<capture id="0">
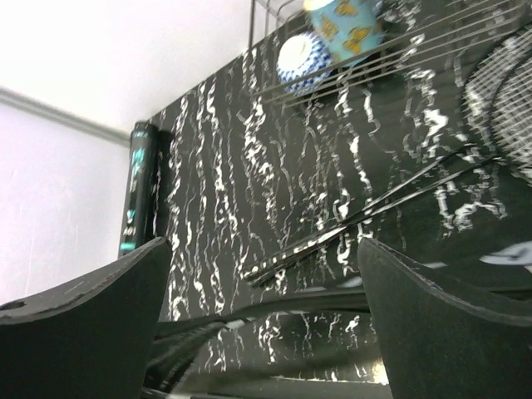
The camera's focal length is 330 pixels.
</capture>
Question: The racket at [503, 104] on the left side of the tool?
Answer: no

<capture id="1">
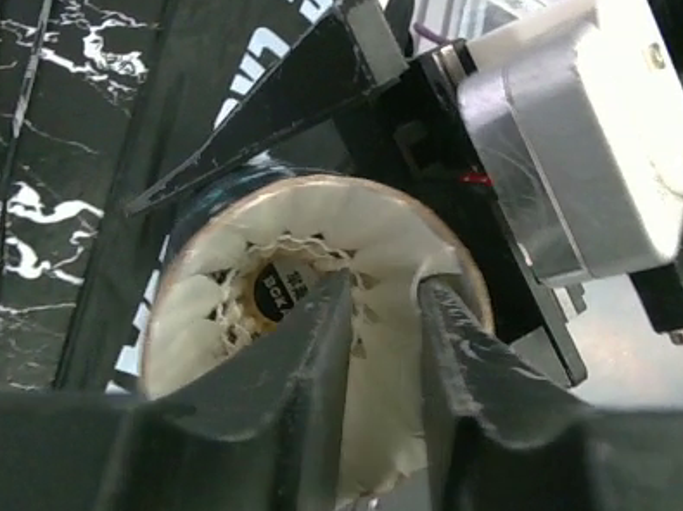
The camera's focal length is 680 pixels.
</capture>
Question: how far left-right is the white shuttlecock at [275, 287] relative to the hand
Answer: left: 20 millimetres

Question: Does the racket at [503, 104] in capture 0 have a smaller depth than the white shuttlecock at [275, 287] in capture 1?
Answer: no

